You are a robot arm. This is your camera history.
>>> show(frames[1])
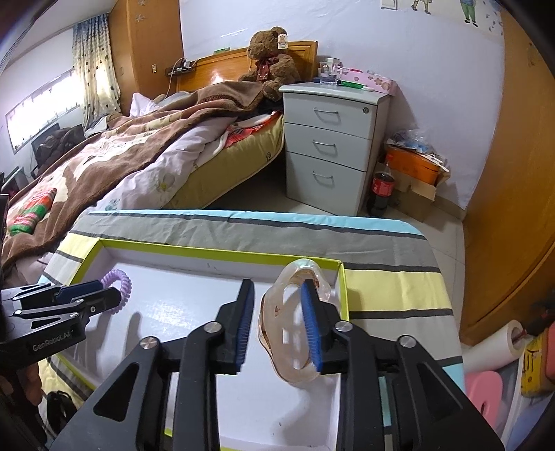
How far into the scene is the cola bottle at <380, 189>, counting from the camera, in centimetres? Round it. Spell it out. eighty-seven centimetres
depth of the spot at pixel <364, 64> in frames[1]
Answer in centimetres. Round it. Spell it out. eighty centimetres
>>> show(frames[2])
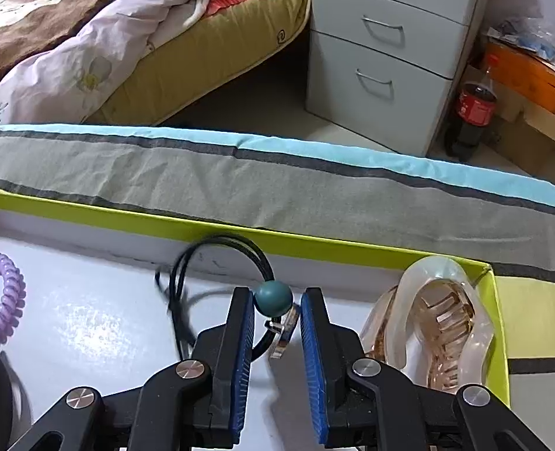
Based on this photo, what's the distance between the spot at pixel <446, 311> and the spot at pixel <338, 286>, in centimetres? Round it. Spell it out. five centimetres
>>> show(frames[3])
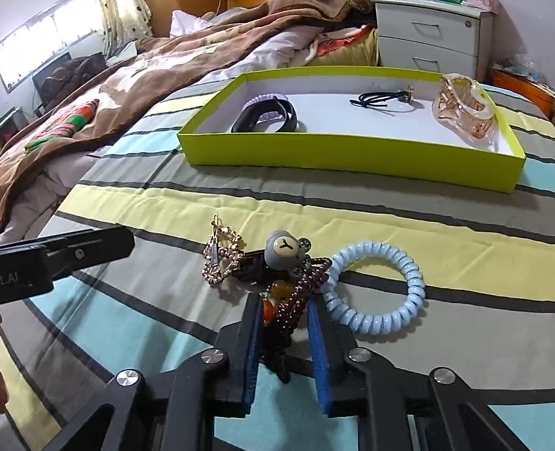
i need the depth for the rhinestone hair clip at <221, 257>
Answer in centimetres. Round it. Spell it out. sixteen centimetres
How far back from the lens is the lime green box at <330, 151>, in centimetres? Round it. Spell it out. nineteen centimetres
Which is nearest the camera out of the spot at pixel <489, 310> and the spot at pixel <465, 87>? the spot at pixel <489, 310>
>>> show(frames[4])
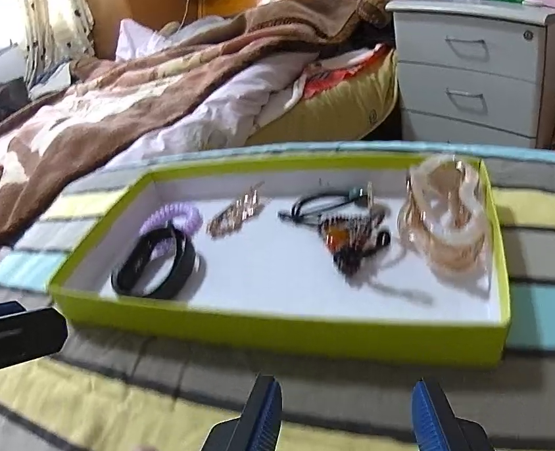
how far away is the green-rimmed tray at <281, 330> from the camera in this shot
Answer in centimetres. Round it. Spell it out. eighteen centimetres
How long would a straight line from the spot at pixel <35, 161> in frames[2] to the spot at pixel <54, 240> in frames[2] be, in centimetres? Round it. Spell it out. eight centimetres
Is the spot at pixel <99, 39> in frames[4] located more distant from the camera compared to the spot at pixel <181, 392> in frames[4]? yes
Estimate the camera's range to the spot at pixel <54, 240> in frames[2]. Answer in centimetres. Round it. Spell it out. sixteen centimetres
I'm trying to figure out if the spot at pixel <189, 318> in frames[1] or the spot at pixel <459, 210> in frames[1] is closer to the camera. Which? the spot at pixel <189, 318> in frames[1]
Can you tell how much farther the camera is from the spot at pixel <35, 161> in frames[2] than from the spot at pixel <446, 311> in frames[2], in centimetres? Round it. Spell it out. nine centimetres
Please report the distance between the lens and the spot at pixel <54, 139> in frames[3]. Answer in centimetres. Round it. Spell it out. fifty centimetres
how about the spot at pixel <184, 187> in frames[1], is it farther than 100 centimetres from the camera no
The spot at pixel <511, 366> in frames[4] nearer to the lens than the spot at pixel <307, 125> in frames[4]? yes
